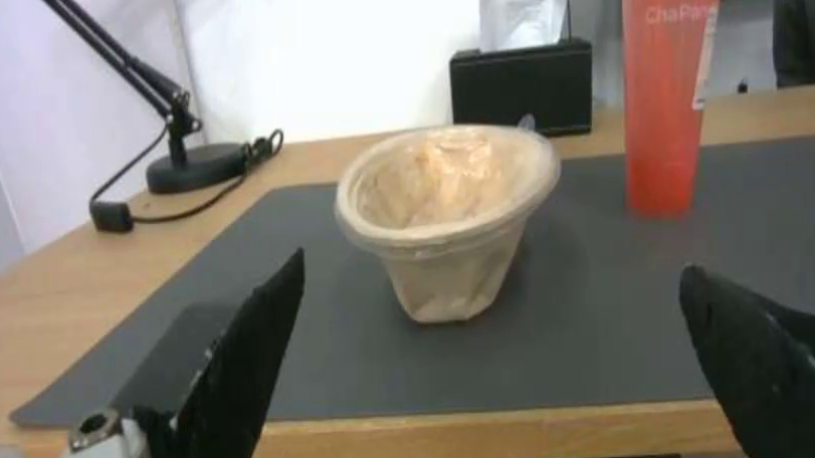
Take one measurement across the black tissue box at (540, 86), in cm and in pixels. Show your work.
True size ≈ 19.7 cm
Edges: (451, 86), (591, 86)
Size in pixels = 591 - 451 = 140 px
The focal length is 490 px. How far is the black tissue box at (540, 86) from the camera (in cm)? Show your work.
Depth = focal length × true size / size in pixels = 490 × 19.7 / 140 = 69.0 cm
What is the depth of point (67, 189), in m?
0.926
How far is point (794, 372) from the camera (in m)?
0.087
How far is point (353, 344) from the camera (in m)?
0.333
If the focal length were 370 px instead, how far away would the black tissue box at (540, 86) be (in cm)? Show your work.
Depth = focal length × true size / size in pixels = 370 × 19.7 / 140 = 52.1 cm
